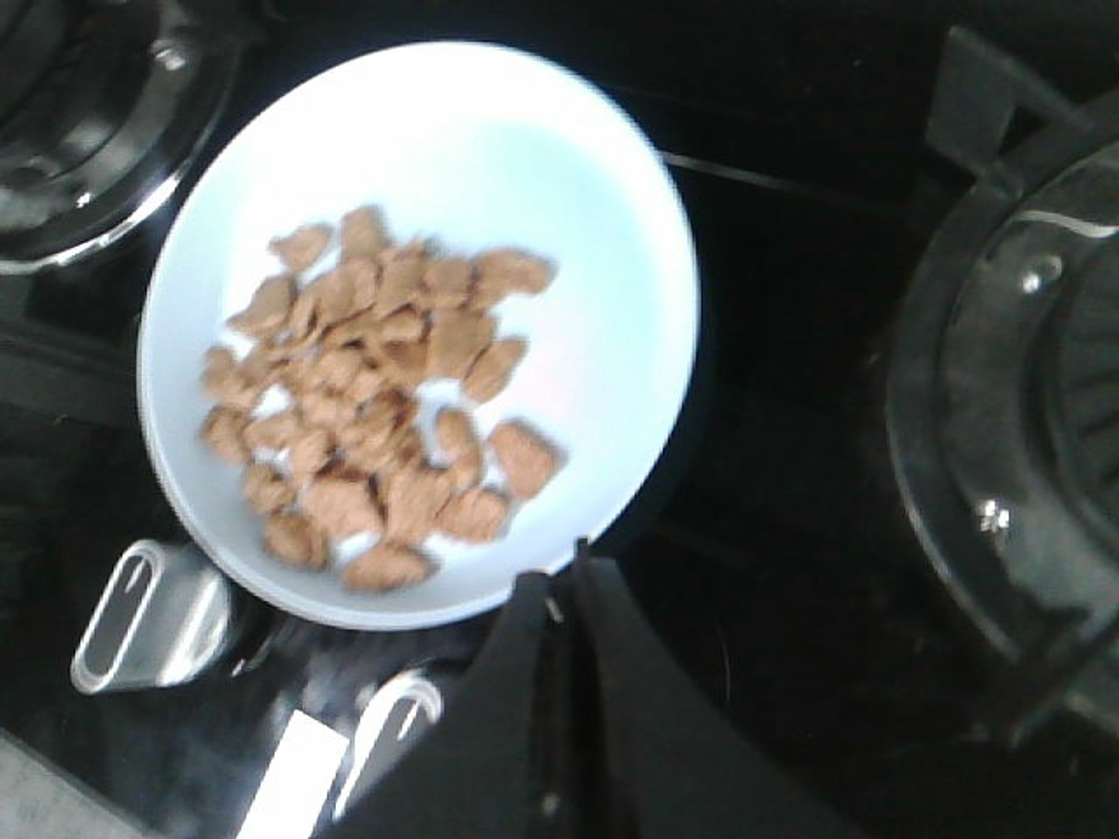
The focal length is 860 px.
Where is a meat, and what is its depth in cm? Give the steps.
Pixel: (527, 458)
Opposite edges: (510, 422), (541, 488)
Size in the image = sqrt((541 - 510)^2 + (488 - 422)^2) = 73 px
Actual size ≈ 2.3 cm
Depth = focal length * actual size / size in the image = 860 * 2.3 / 73 = 27.1 cm
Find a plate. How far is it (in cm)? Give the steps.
Pixel: (483, 147)
Opposite edges: (204, 548), (632, 120)
Size in the image = sqrt((632 - 204)^2 + (548 - 120)^2) = 605 px
Actual size ≈ 18.1 cm
Depth = focal length * actual size / size in the image = 860 * 18.1 / 605 = 25.7 cm
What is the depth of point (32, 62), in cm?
28.9
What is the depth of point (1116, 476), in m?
0.193
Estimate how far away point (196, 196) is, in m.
0.295
